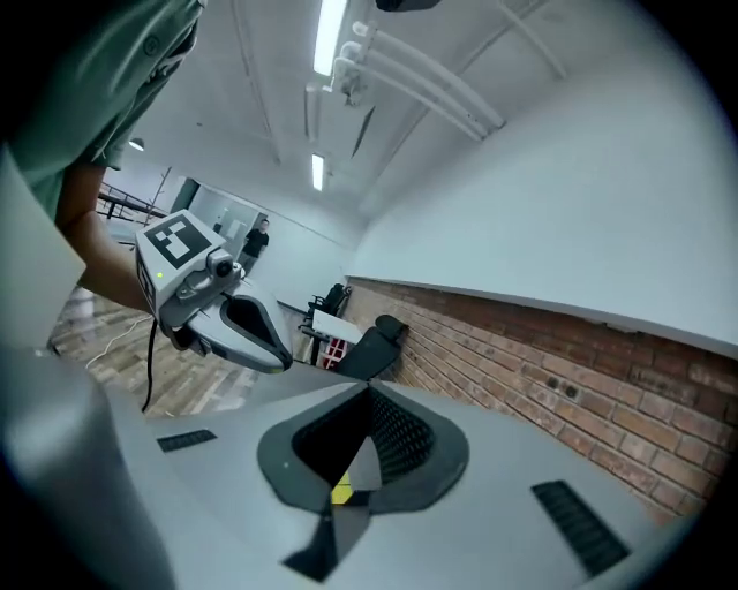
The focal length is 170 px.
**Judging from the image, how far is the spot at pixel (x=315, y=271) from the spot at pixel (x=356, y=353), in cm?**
221.2 centimetres

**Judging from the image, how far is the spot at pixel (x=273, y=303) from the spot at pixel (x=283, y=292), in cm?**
313.4 centimetres

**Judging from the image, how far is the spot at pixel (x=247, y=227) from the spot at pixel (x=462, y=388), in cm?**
356.6 centimetres

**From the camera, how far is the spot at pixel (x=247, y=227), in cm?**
The depth is 260.8 centimetres.

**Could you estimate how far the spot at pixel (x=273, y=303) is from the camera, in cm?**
It's about 18.0 centimetres away.

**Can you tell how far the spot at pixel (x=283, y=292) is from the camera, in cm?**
296.7 centimetres, roughly.

